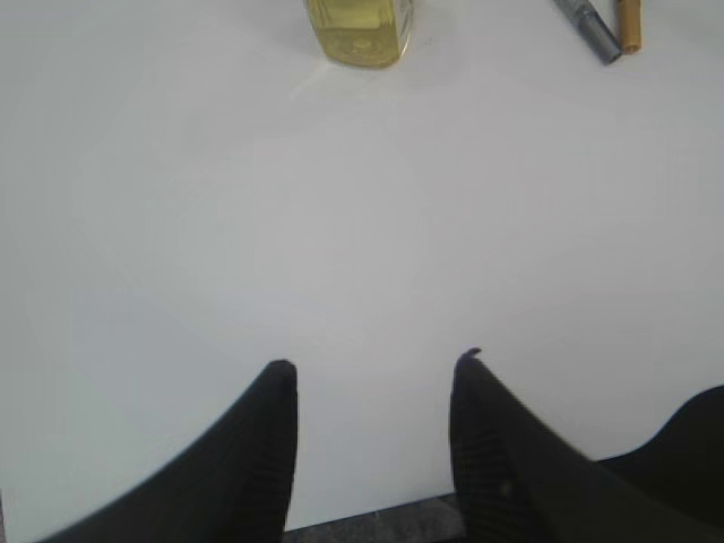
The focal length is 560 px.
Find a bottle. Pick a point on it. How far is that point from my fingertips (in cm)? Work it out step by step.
Where the fingertips would meet: pixel (373, 399), depth ~ 12.0 cm
Bottle: pixel (360, 27), depth ~ 35.1 cm
Forward = object depth - fingertip depth = 35.1 - 12.0 = 23.1 cm
Right of the fingertips ~ -0.4 cm
Down from the fingertips ~ -17.3 cm
Total distance = sqrt(forward**2 + right**2 + down**2) = sqrt(23.1**2 + (-0.4)**2 + (-17.3)**2) = 28.9 cm
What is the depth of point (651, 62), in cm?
36.5
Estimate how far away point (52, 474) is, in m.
0.37
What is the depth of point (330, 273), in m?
0.37
